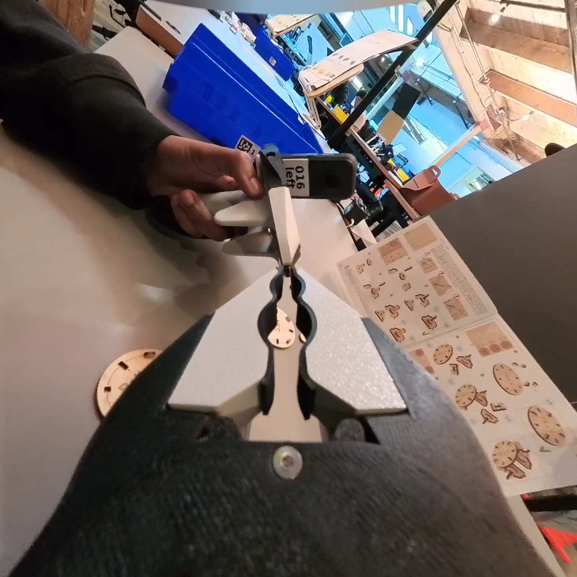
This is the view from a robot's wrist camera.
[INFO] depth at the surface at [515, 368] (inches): 11.9
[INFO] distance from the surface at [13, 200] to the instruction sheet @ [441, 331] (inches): 18.4
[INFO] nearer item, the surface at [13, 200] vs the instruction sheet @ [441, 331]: surface at [13, 200]
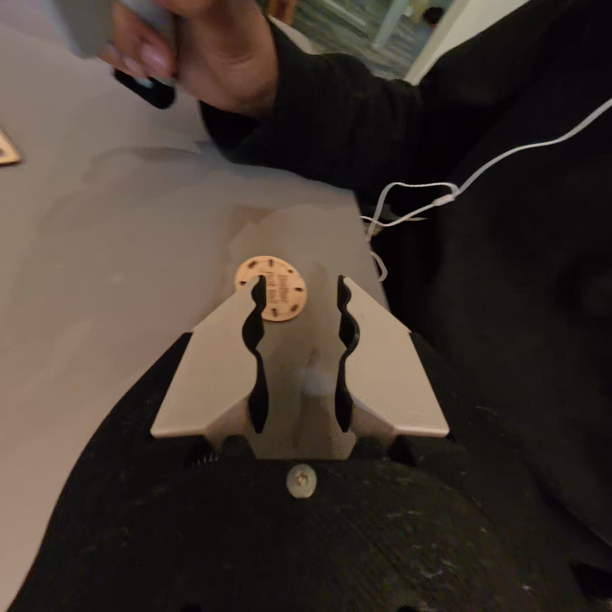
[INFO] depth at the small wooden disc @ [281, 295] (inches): 7.4
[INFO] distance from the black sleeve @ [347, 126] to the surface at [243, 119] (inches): 3.6
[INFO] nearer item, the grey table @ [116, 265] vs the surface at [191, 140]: grey table @ [116, 265]
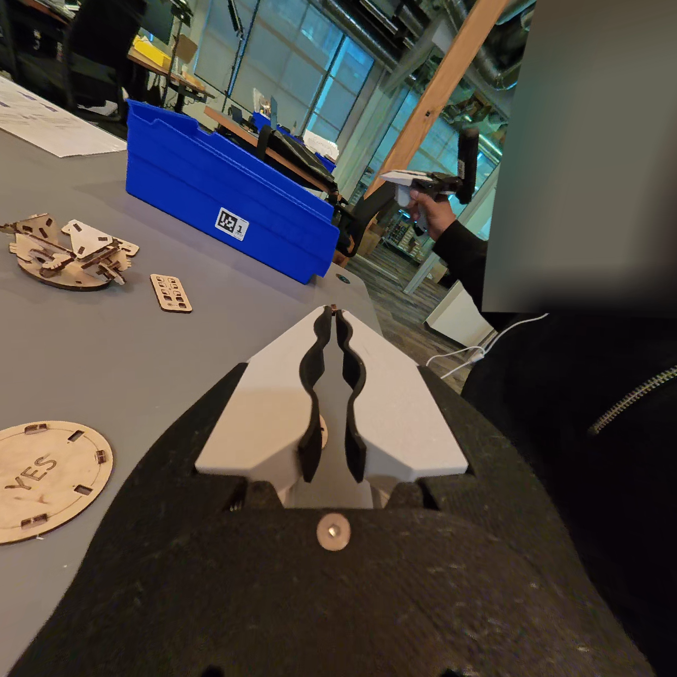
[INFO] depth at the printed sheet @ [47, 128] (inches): 15.4
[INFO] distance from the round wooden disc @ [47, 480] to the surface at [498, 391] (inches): 13.5
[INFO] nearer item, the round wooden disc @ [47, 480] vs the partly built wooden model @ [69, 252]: round wooden disc
